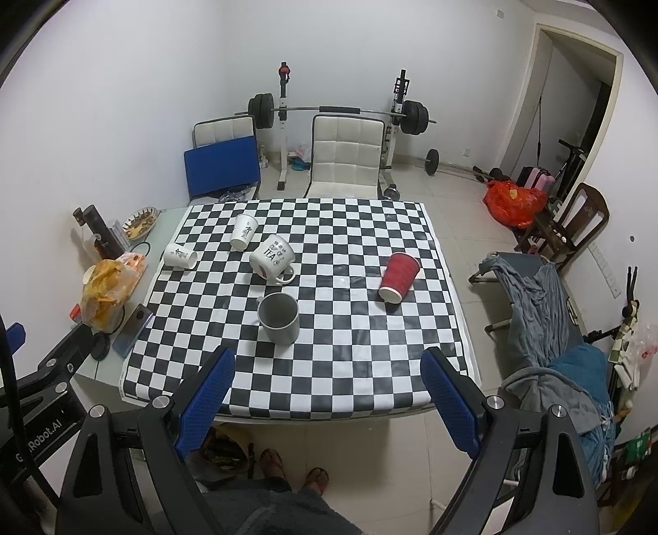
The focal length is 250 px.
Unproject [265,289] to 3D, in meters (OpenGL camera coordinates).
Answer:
(-0.163, -0.026, -0.654)

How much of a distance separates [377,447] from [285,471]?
1.478 ft

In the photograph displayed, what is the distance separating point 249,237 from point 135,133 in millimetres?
785

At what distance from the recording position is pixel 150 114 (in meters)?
0.78

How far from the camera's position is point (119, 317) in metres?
0.57

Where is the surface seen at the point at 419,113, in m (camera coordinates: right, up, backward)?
(0.767, 1.396, -1.710)

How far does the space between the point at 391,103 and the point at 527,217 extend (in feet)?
5.69

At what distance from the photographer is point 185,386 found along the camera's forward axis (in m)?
0.08

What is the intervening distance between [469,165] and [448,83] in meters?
1.13

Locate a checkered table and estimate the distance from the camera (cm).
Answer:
[370, 353], 56.3 cm

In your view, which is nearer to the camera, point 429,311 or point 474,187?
point 429,311

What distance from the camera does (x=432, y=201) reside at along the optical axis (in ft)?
7.17

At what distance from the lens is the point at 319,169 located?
4.705 feet

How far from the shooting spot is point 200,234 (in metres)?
0.77

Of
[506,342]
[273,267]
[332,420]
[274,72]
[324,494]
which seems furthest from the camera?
[274,72]

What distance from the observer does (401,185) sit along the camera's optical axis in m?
2.29

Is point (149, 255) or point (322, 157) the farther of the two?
point (322, 157)

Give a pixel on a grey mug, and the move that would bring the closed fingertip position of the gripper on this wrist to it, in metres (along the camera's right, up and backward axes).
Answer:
(279, 318), offset (-0.109, -0.051, -0.427)

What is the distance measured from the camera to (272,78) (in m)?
1.74

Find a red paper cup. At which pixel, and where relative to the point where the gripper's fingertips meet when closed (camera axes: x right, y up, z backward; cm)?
(397,277), offset (17.1, 4.2, -48.3)
